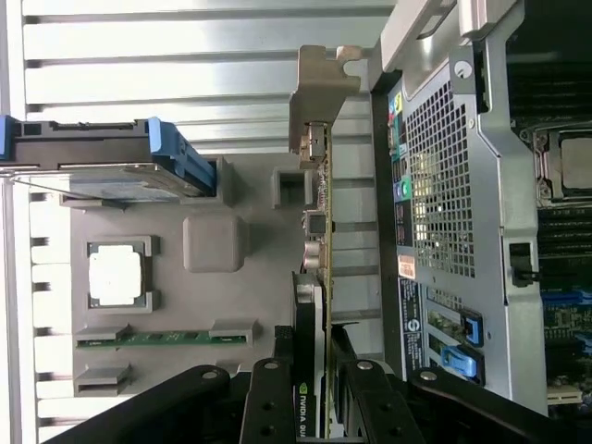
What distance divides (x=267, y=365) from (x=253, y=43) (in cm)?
31.0

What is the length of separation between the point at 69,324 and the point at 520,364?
0.346 metres

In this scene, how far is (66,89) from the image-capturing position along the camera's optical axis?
0.331 m

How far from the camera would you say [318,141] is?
0.145 meters

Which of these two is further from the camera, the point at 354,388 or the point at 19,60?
the point at 19,60

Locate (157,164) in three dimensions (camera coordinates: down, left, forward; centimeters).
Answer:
(-3.0, 6.6, 17.5)

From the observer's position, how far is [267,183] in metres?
0.327

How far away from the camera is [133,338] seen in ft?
0.993

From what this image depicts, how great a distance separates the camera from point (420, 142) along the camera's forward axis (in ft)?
0.841

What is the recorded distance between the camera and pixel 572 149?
31.4 centimetres

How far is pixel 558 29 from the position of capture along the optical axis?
0.268 m

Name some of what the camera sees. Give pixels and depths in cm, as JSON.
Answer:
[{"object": "RAM stick", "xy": [157, 339], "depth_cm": 30.1}, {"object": "open computer case", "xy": [444, 185], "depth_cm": 22.7}, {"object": "grey holder tray", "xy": [267, 295], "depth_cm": 32.6}, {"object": "hard drive", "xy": [103, 157], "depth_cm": 17.2}, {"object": "slatted metal table", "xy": [186, 55], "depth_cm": 33.3}, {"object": "gpu", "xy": [320, 251], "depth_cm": 15.3}]

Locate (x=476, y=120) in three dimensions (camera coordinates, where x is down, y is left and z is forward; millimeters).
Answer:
(-53, -92, 182)

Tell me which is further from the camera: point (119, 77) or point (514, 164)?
point (119, 77)

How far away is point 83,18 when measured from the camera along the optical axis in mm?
333

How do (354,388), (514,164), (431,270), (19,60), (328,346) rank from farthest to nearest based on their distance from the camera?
(19,60)
(431,270)
(514,164)
(328,346)
(354,388)

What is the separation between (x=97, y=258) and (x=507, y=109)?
0.310 m
